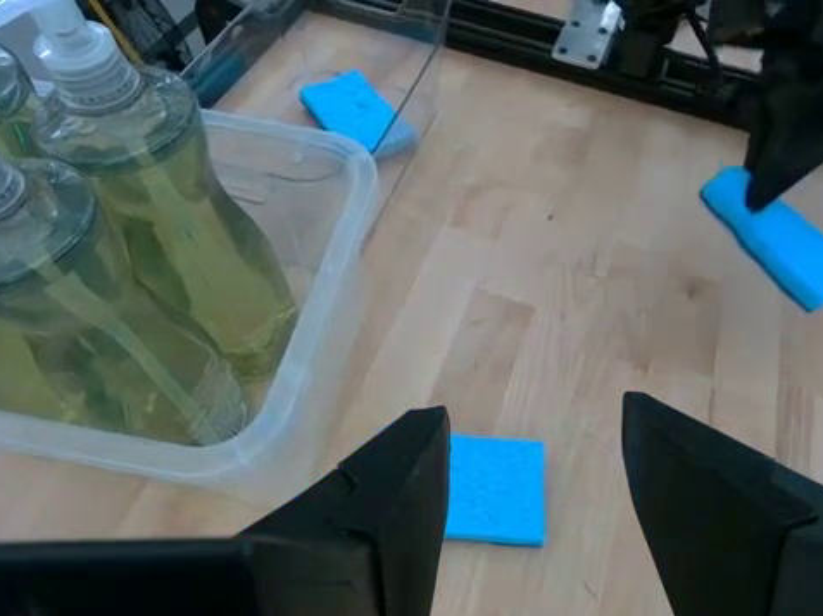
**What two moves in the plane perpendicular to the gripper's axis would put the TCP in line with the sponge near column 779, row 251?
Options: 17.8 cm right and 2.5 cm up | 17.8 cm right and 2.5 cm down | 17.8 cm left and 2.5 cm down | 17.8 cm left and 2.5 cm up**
17.8 cm right and 2.5 cm down

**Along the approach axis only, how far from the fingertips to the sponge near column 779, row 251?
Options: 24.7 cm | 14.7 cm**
24.7 cm

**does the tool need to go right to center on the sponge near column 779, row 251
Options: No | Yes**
Yes

